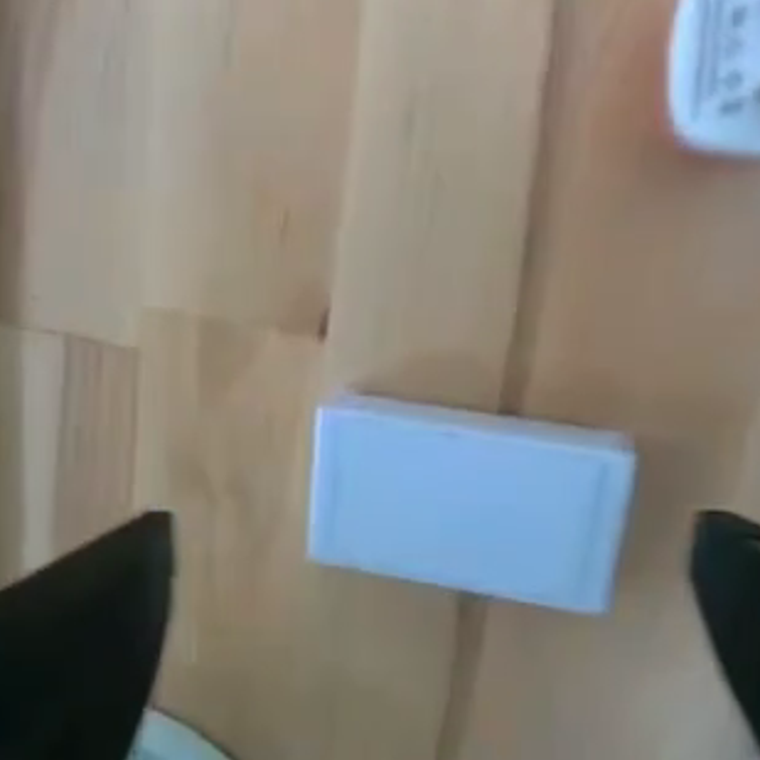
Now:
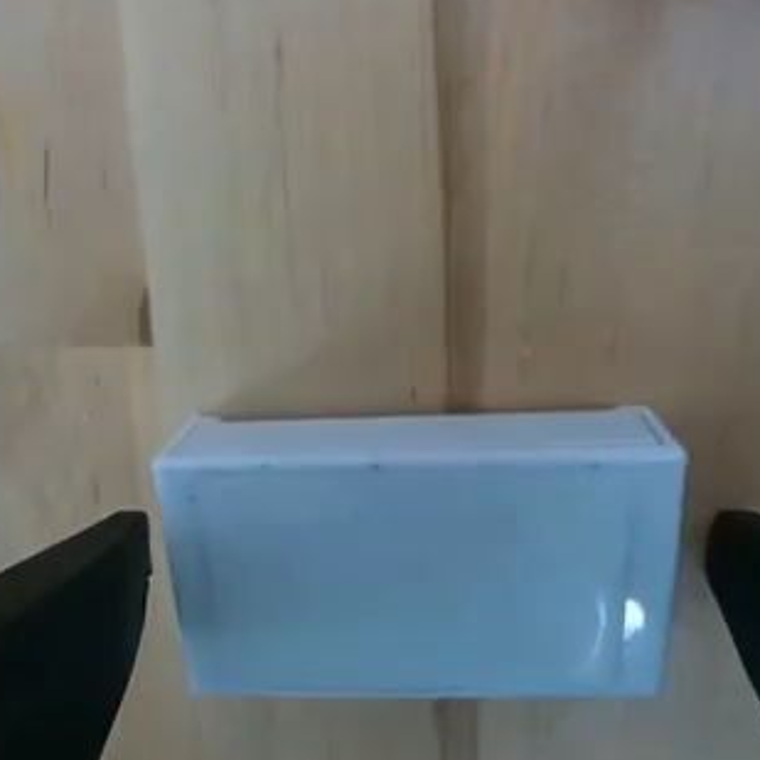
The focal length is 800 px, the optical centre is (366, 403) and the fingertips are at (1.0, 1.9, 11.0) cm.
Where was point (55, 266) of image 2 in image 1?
[276, 282]
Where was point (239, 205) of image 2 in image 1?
[395, 266]
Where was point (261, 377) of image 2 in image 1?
[389, 371]
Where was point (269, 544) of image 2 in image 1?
[378, 466]
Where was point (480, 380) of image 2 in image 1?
[523, 396]
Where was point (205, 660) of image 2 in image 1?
[321, 539]
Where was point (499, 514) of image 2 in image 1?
[517, 482]
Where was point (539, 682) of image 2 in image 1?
[523, 592]
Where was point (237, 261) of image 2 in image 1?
[389, 299]
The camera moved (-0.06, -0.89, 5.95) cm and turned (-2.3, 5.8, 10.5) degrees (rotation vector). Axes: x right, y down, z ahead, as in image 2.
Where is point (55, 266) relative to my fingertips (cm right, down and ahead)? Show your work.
In image 1: (276, 282)
Lens distortion: small
Without the rotation = (276, 282) rotated by (2.3, -5.8, -10.5) degrees = (168, 273)
Shift in x = 168 - 55 = 113 px
Pixels from centre = 168 - 366 = -198 px
Depth = (focal length * move right - pixels from centre * move ahead) / shift = (800 * (-0.06) - (-198) * 5.95) / 113 = (-48 - (-1178.1)) / 113 = 1130.1 / 113 = 10.0 cm
Right of the camera = (x - centre x) * depth / focal length = (55 - 366) * 10.0 / 800 = -3.9 cm
Down from the camera = (y - centre y) * depth / focal length = (266 - 403) * 10.0 / 800 = -1.7 cm
From the fingertips = (right, down, depth) - fingertips = (-3.9, -1.7, 10.0) - (1.0, 1.9, 11.0) = (-4.9, -3.6, -1.0) cm
Between the fingers? no
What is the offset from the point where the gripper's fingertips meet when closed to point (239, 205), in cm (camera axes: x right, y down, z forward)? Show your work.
In image 1: (395, 266)
Lens distortion: small
Without the rotation = (395, 266) rotated by (2.3, -5.8, -10.5) degrees = (286, 237)
Shift in x = 286 - 239 = 47 px
Pixels from centre = 286 - 366 = -80 px
Depth = (focal length * move right - pixels from centre * move ahead) / shift = (800 * (-0.06) - (-80) * 5.95) / 47 = (-48 - (-476)) / 47 = 428 / 47 = 9.1 cm
Right of the camera = (x - centre x) * depth / focal length = (239 - 366) * 9.1 / 800 = -1.4 cm
Down from the camera = (y - centre y) * depth / focal length = (205 - 403) * 9.1 / 800 = -2.3 cm
From the fingertips = (right, down, depth) - fingertips = (-1.4, -2.3, 9.1) - (1.0, 1.9, 11.0) = (-2.4, -4.2, -1.9) cm
Between the fingers? no
